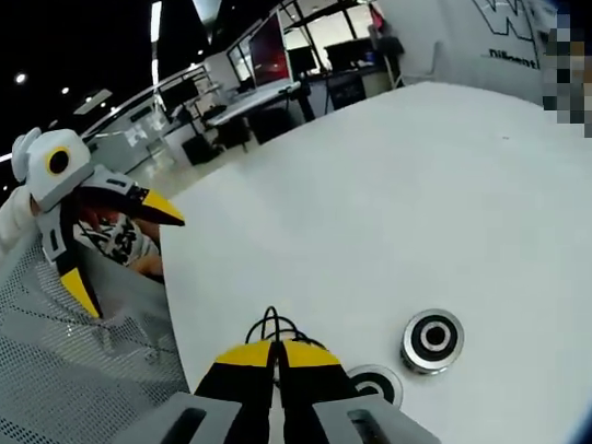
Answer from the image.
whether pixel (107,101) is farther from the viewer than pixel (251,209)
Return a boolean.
true
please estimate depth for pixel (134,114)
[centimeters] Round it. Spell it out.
three hundred sixty-six centimetres
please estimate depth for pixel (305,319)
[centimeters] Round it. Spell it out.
seventeen centimetres
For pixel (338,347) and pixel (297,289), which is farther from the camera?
pixel (297,289)
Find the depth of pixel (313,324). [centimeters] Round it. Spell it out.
sixteen centimetres
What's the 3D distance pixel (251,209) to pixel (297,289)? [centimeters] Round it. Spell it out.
sixteen centimetres
